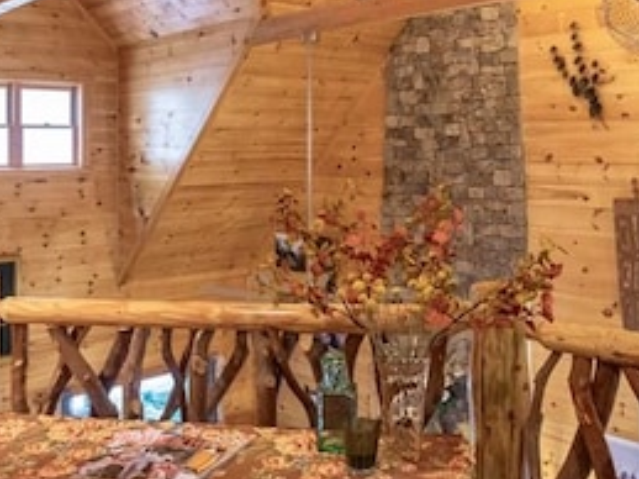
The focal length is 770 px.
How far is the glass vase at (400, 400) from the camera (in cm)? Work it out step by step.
Opposite edges: (373, 335), (383, 455)
Real span ≈ 29.5 cm
Span in pixels = sqrt((383 - 373)^2 + (455 - 335)^2) = 120 px
Depth = focal length * real span / span in pixels = 770 * 29.5 / 120 = 189.3 cm
